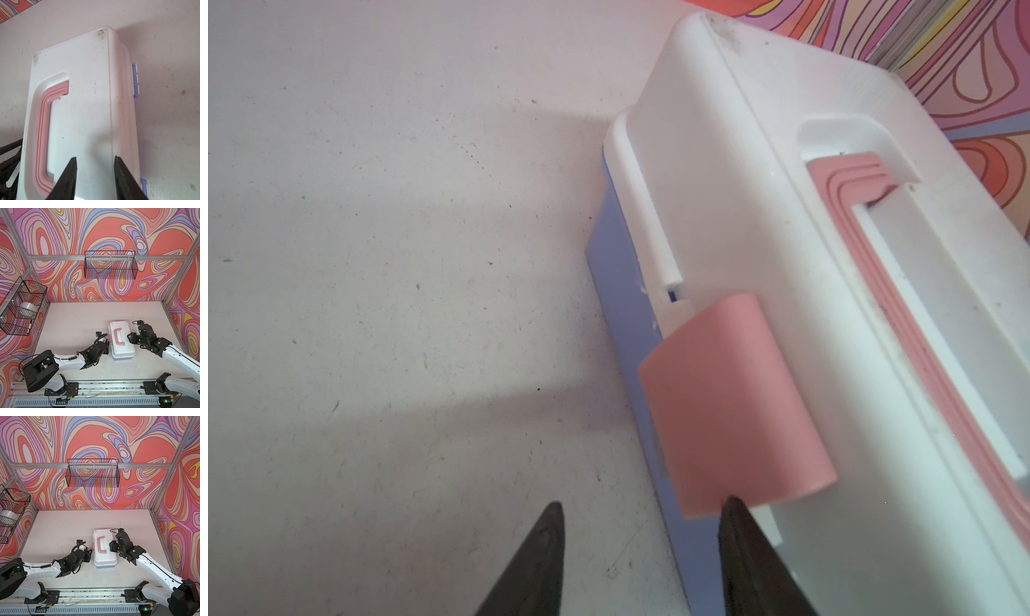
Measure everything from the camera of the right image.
- Where along the depth axis is the pink latch near [734, 404], counting from the camera?
Options: 9.2 cm | 5.2 cm | 3.0 cm | 16.3 cm
- 9.2 cm
- How far must I translate sideways so my jaws align with the pink latch near [734, 404]?
Options: 2.4 cm left | 2.4 cm right
- 2.4 cm right
- Looking at this wrist-camera photo, should the end effector go up or down to be pointed right at the pink latch near [734, 404]?
Options: up | down
- up
